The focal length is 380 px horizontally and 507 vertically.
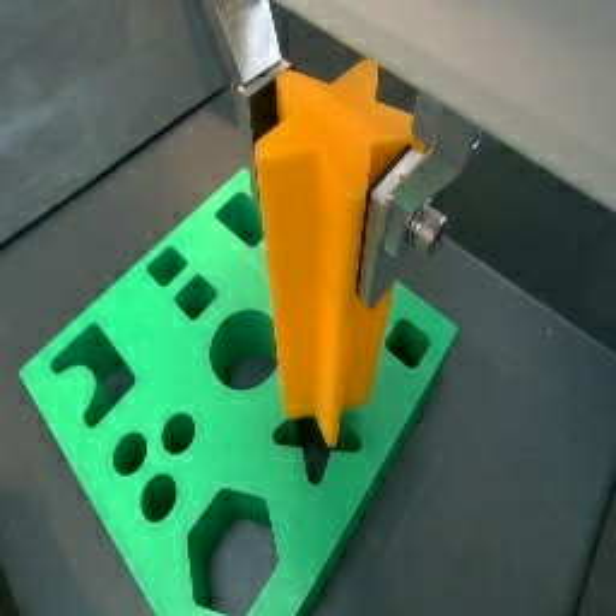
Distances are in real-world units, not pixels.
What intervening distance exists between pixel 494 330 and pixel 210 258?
0.253m

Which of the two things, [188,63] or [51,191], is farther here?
[188,63]

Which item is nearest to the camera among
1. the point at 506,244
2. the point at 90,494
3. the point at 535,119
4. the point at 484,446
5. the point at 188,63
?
the point at 535,119

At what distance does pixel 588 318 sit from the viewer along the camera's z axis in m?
0.319

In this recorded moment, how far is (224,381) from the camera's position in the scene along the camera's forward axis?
0.307m

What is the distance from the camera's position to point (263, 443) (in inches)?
9.48

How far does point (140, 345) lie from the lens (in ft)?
0.914

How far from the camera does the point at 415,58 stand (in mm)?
78

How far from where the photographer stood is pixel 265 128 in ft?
0.476

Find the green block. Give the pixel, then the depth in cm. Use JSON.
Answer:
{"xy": [109, 422], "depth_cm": 25.1}

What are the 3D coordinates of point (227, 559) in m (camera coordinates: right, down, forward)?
(-0.050, 0.128, 0.253)

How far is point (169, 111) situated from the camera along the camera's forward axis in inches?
19.45

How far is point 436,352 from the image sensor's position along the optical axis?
0.267 metres

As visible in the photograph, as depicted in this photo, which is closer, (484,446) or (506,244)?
(484,446)

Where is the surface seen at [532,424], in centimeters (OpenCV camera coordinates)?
(18.1, 6.9, 29.0)

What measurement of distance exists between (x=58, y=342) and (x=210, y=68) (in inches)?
14.53

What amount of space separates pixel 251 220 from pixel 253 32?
0.787 ft

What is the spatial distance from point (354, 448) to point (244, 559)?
94 millimetres
